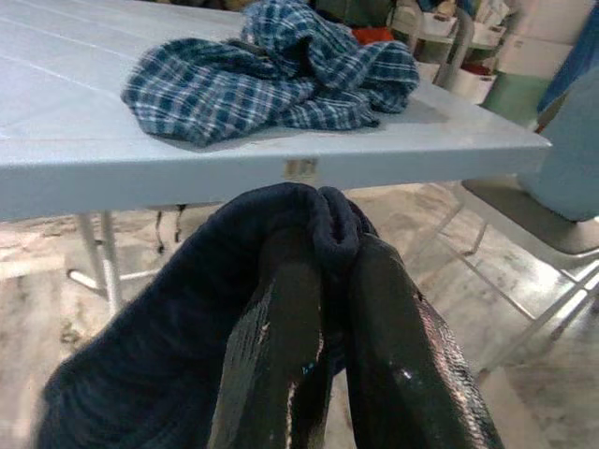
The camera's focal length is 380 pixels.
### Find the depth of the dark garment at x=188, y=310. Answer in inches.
Its depth is about 4.2 in.

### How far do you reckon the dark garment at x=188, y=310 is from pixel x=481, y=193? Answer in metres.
Roughly 1.086 m in a straight line.

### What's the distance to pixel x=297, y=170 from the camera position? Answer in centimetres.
It's roughly 31.9 cm from the lens.

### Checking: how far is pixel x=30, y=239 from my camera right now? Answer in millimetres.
Pixel x=30, y=239 sits about 1148 mm away.

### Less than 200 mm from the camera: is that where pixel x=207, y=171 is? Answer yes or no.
No.

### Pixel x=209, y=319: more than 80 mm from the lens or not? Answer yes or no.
Yes.

